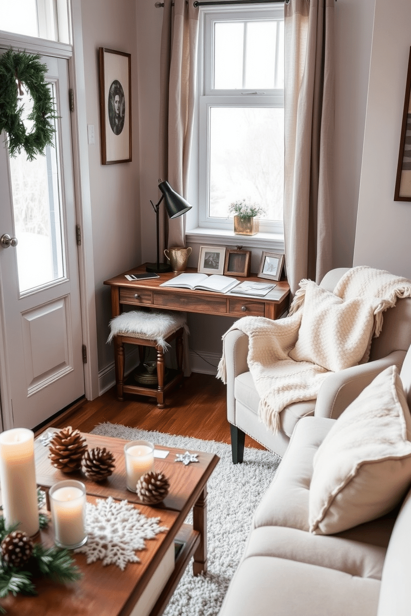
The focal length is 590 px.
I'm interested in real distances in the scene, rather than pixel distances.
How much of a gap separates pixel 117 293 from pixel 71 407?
69 cm

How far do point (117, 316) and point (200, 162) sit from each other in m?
1.14

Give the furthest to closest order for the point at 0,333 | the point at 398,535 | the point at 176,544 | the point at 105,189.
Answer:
the point at 105,189
the point at 0,333
the point at 176,544
the point at 398,535

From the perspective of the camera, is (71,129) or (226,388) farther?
(226,388)

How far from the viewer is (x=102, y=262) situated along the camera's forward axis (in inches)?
135

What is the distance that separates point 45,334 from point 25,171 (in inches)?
32.1

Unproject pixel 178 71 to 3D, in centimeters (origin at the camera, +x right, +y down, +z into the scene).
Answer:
(-15, -135, 335)

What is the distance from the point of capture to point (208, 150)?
12.2 feet

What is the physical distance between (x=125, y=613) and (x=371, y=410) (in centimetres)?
80

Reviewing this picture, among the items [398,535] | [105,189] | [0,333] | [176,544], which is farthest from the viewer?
[105,189]

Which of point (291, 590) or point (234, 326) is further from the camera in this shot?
point (234, 326)

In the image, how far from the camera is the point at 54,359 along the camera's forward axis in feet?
10.1

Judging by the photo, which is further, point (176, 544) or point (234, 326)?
point (234, 326)

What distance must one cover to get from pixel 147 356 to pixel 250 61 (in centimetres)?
193

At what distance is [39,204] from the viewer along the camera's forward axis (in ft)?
9.36

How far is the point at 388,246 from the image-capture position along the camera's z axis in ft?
9.46

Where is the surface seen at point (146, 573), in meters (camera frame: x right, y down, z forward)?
(-0.14, 0.63, 1.40)

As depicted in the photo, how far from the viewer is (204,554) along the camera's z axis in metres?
1.97

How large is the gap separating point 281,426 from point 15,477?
1.21 m

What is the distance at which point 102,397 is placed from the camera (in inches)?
137

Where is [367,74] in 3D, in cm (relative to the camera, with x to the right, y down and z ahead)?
(85, -123, 308)

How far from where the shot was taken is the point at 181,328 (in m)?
3.54

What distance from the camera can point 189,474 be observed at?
180cm
